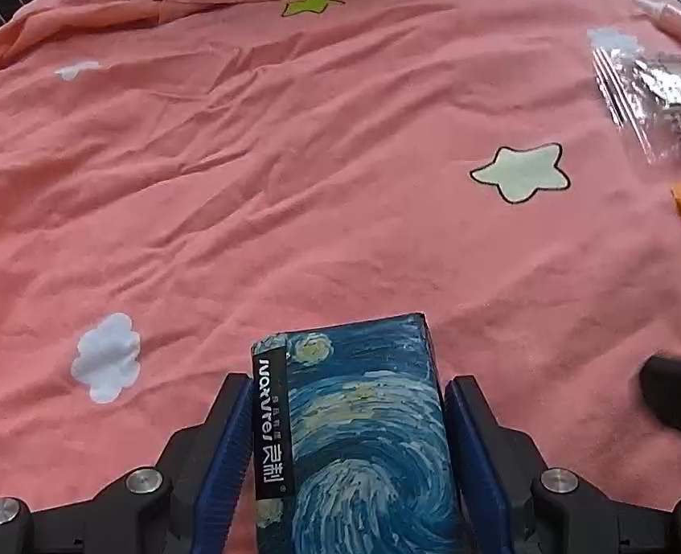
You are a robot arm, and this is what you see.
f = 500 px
When the wrinkled coral bed sheet at pixel (x=224, y=162) and the blue swirl-painted box at pixel (x=361, y=456) are compared by distance to the camera, the closer is the blue swirl-painted box.
In this image, the depth of pixel (x=483, y=62) is roughly 18.6cm.
Of pixel (x=321, y=523) and pixel (x=670, y=199), nearest the camera position is pixel (x=321, y=523).
Pixel (x=309, y=163) has a depth from the camera of 17.7cm.
Looking at pixel (x=475, y=271) and pixel (x=408, y=90), the one further back is pixel (x=408, y=90).
From the viewpoint of this photo, pixel (x=39, y=469) is 13.7cm away.
The estimated distance from the blue swirl-painted box at pixel (x=361, y=456) to pixel (x=321, y=523) is 1.7cm.
